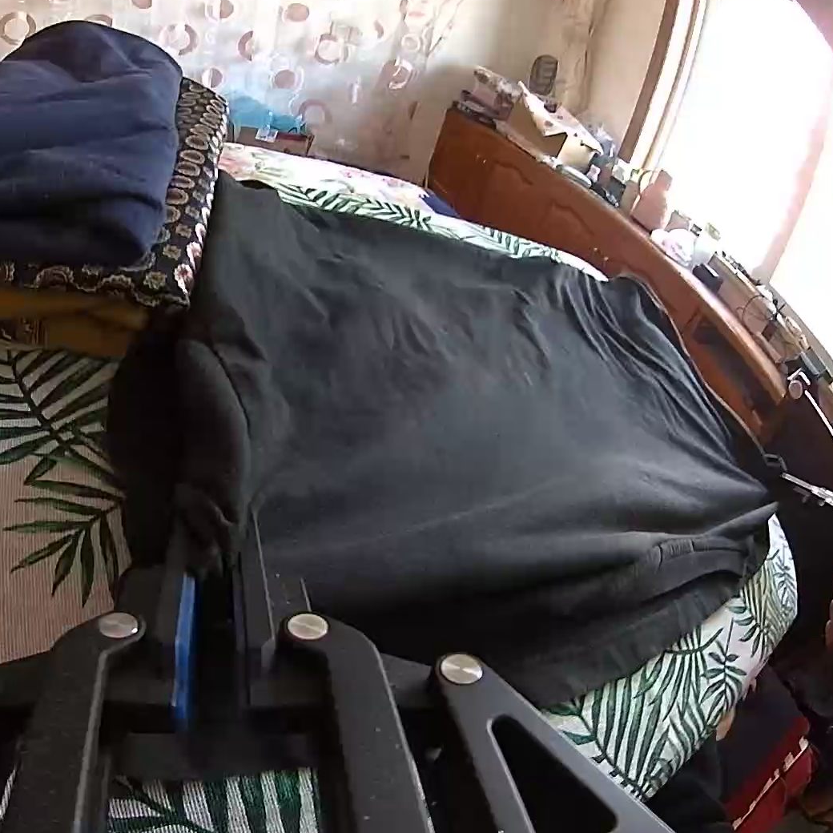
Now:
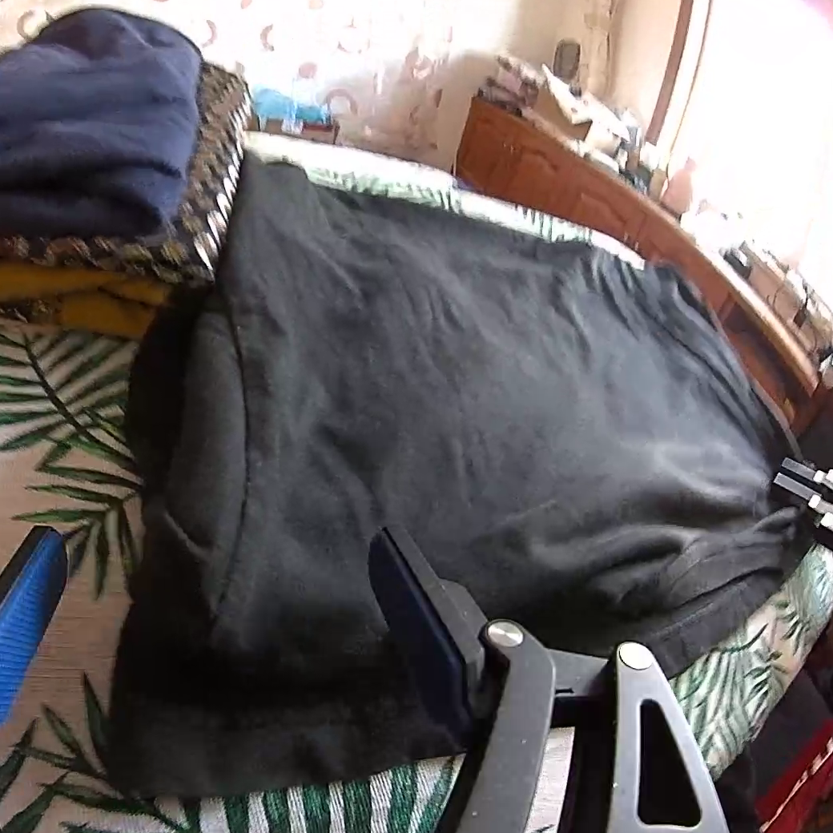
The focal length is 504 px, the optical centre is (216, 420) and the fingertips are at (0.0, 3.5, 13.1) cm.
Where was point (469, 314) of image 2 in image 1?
[431, 334]
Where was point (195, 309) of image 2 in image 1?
[171, 332]
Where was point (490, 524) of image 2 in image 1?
[445, 530]
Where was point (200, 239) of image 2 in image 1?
[178, 267]
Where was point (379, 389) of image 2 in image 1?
[340, 408]
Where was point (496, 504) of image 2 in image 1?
[451, 511]
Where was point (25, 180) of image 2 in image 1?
[15, 208]
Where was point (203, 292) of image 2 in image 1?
[179, 315]
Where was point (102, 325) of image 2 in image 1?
[82, 345]
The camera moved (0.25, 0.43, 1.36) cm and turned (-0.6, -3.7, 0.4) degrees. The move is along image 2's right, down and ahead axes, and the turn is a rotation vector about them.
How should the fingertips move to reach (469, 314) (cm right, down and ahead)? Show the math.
In image 1: (431, 334)
Lens distortion: too large to triangulate
Depth by eye: about 22.7 cm
Right of the camera: about 12.8 cm
Down from the camera: about -5.4 cm
From the fingertips = (right, down, depth) - fingertips = (12.8, -5.4, 22.7) - (0.0, 3.5, 13.1) = (12.8, -8.9, 9.6) cm
Would closing now pinch that exact spot? no
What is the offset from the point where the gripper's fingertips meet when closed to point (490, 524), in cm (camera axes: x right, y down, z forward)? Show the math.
In image 1: (445, 530)
Lens distortion: too large to triangulate
Depth by eye: about 14.5 cm
Right of the camera: about 9.0 cm
Down from the camera: about 3.4 cm
From the fingertips = (right, down, depth) - fingertips = (9.0, 3.4, 14.5) - (0.0, 3.5, 13.1) = (9.0, -0.1, 1.4) cm
Would closing now pinch that exact spot? no
